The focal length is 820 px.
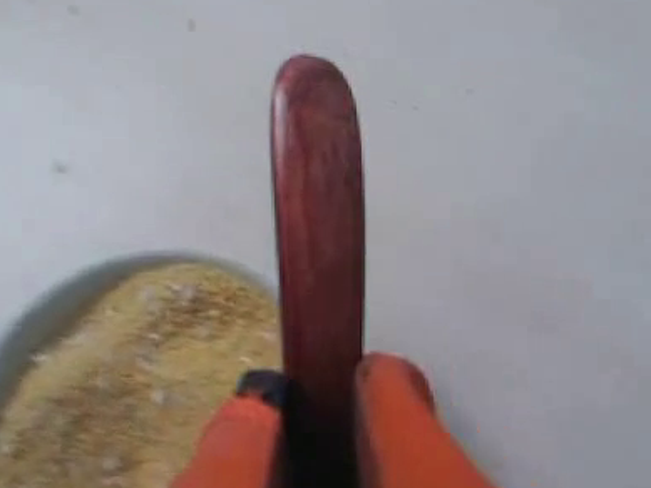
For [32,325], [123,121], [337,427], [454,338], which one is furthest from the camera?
[123,121]

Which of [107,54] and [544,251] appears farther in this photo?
[107,54]

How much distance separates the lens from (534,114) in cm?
32.4

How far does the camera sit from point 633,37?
33.2cm

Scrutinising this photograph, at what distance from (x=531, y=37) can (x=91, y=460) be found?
230mm

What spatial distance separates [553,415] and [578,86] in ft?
0.42

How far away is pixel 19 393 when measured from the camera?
0.838 feet

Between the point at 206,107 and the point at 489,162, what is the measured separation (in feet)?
0.38

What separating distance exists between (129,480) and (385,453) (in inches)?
7.07

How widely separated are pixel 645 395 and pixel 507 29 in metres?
0.15

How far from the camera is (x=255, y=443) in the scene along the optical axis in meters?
0.10

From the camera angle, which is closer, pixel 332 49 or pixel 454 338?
pixel 454 338

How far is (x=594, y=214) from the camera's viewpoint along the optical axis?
310mm

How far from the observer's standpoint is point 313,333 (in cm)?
10.6

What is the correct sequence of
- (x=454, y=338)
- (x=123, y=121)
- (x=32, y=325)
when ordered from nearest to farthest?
(x=32, y=325), (x=454, y=338), (x=123, y=121)

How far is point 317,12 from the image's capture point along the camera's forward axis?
345 millimetres

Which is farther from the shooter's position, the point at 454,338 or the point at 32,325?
the point at 454,338

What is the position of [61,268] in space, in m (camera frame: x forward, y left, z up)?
(0.317, 0.102, -0.009)

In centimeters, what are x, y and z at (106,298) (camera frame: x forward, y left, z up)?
(26.0, 6.9, -1.7)

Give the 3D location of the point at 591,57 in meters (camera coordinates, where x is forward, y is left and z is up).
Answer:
(0.331, -0.106, 0.075)

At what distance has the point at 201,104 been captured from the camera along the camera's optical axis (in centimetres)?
33.5

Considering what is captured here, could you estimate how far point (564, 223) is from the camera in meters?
0.31

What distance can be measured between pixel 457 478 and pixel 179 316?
0.18m
